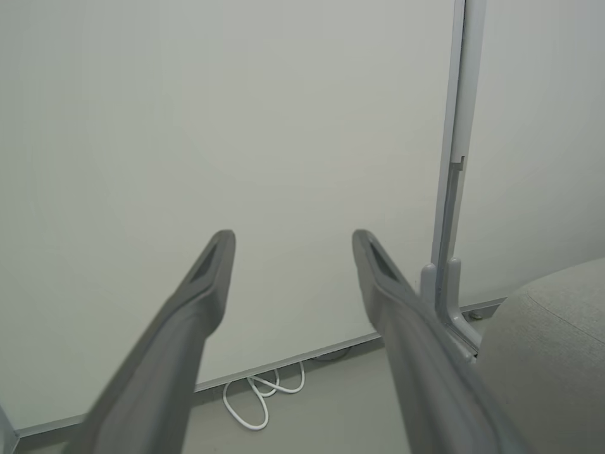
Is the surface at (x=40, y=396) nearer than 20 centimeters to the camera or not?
No
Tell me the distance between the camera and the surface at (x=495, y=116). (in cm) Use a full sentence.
The surface at (x=495, y=116) appears at a camera distance of 69.2 centimeters.
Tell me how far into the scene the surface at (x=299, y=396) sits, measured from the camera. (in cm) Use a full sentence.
The picture puts the surface at (x=299, y=396) at a depth of 72.9 centimeters.
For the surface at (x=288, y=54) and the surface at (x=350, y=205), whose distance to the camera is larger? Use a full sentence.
In terms of distance to the camera, between the surface at (x=288, y=54) and the surface at (x=350, y=205) the larger belongs to the surface at (x=350, y=205).
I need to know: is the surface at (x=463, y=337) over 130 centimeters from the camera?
No
